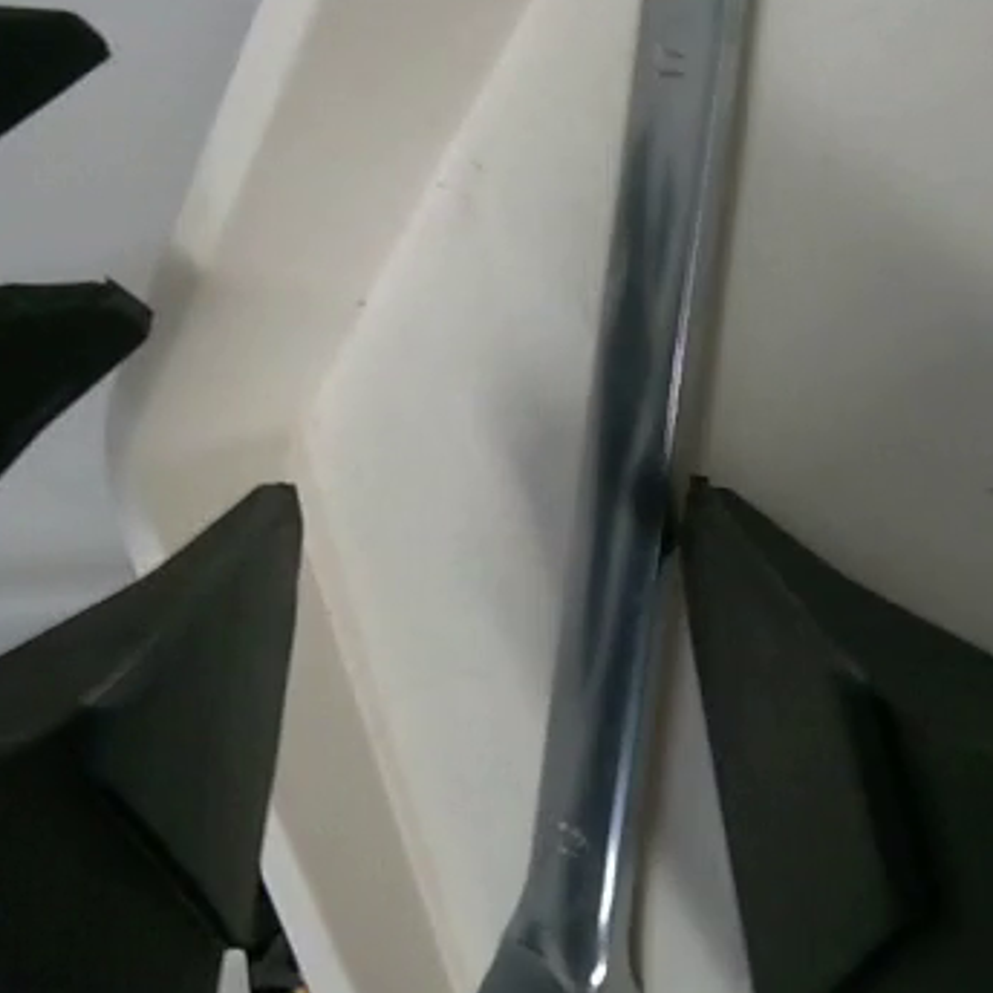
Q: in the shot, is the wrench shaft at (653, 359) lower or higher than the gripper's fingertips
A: Higher
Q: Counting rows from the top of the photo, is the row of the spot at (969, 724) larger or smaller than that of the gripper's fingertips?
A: Larger
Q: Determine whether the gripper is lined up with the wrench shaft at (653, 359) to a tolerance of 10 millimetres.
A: Nope
